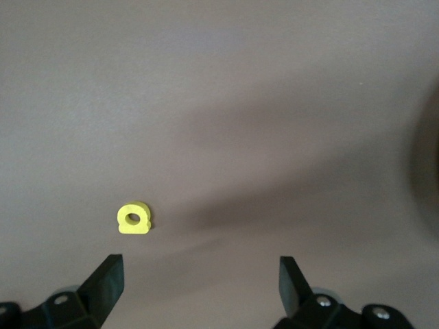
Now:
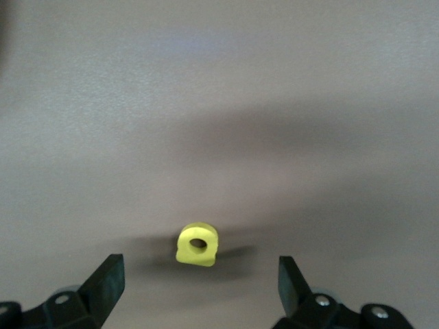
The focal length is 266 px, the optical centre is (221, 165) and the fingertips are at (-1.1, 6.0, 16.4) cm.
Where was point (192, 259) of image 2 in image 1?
[130, 229]
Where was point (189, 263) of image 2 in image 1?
[128, 233]
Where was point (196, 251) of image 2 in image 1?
[133, 223]
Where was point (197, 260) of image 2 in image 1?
[135, 230]
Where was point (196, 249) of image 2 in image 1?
[133, 222]
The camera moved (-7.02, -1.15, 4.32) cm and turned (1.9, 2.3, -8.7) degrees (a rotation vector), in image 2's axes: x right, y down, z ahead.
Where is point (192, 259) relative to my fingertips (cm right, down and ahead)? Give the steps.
In image 1: (130, 229)
Lens distortion: small
Without the rotation = (130, 229) rotated by (-1.9, -2.3, 8.7) degrees = (108, 224)
Disparity in x = 108 - 192 = -84 px
Pixels from centre = 108 - 221 = -113 px
Depth = (focal length × move right - pixels from centre × move ahead) / disparity = (266 × (-7.02) - (-113) × 4.32) / (-84) = (-1867.32 - (-488.16)) / (-84) = -1379.16 / (-84) = 16.4 cm
Right of the camera = (x - centre x) × depth / focal length = (192 - 221) × 16.4 / 266 = -1.8 cm
Down from the camera = (y - centre y) × depth / focal length = (259 - 165) × 16.4 / 266 = 5.8 cm
Offset = (right, down, depth) - fingertips = (-1.8, 5.8, 16.4) - (-1.1, 6.0, 16.4) = (-0.7, -0.2, 0.0) cm
Between the fingers? yes
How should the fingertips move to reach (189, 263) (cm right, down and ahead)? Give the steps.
In image 1: (128, 233)
Lens distortion: small
Without the rotation = (128, 233) rotated by (-1.9, -2.3, 8.7) degrees = (105, 228)
Disparity in x = 105 - 189 = -84 px
Pixels from centre = 105 - 221 = -116 px
Depth = (focal length × move right - pixels from centre × move ahead) / disparity = (266 × (-7.02) - (-116) × 4.32) / (-84) = (-1867.32 - (-501.12)) / (-84) = -1366.2 / (-84) = 16.3 cm
Right of the camera = (x - centre x) × depth / focal length = (189 - 221) × 16.3 / 266 = -2.0 cm
Down from the camera = (y - centre y) × depth / focal length = (263 - 165) × 16.3 / 266 = 6.0 cm
Offset = (right, down, depth) - fingertips = (-2.0, 6.0, 16.3) - (-1.1, 6.0, 16.4) = (-0.9, 0.0, -0.1) cm
Between the fingers? yes
